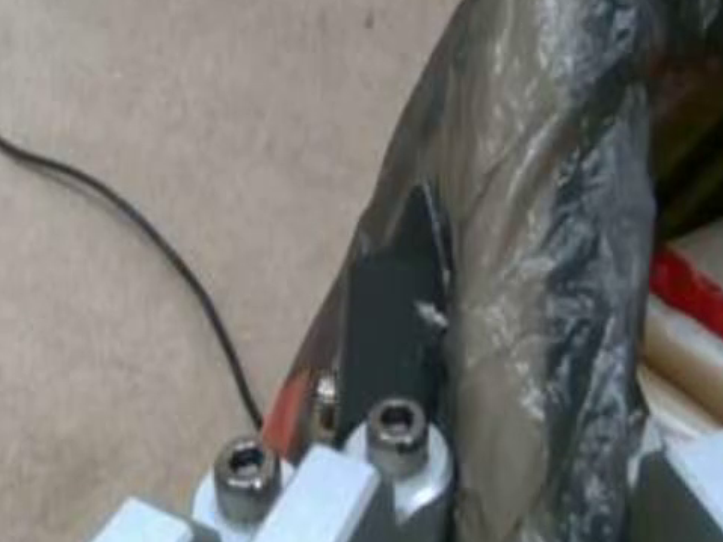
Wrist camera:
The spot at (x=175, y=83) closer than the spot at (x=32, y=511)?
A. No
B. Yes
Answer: A. No
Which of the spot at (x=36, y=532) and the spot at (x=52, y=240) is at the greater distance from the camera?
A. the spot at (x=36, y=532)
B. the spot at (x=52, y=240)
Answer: B. the spot at (x=52, y=240)
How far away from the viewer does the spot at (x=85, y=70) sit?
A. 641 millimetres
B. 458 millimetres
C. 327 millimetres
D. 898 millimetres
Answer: A. 641 millimetres
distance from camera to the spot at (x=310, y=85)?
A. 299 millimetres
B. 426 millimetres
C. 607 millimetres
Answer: C. 607 millimetres
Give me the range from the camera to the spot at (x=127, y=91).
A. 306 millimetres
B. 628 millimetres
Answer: B. 628 millimetres
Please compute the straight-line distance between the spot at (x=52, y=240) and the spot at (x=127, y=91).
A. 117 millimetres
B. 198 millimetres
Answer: A. 117 millimetres
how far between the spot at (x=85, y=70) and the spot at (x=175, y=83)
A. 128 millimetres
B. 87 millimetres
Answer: B. 87 millimetres
